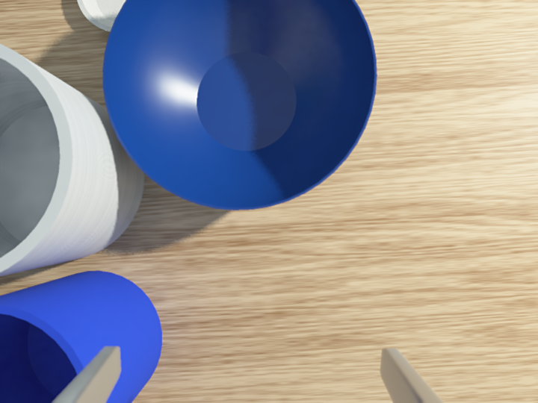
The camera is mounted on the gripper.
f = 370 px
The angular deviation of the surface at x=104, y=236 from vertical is 0°.
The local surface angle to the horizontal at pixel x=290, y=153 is 39°.
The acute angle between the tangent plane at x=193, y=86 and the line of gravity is 55°.
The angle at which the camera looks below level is 88°.
